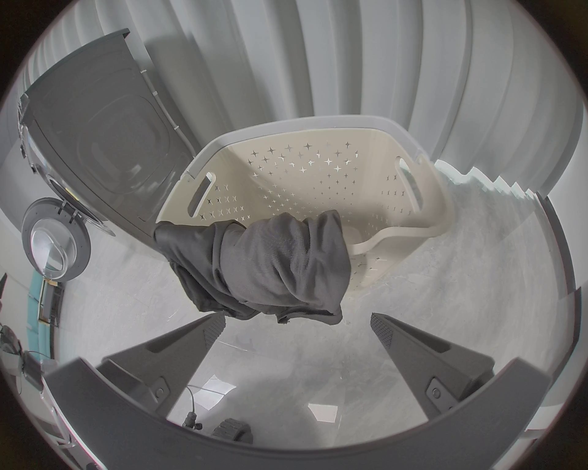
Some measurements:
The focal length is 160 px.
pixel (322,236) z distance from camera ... 156 mm
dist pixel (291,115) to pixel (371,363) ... 828 mm
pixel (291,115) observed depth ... 506 mm
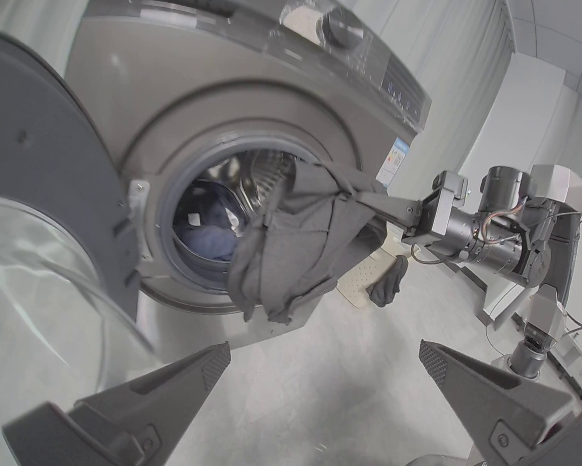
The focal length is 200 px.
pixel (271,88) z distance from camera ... 232 mm
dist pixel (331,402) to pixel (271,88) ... 805 mm
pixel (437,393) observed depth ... 584 mm
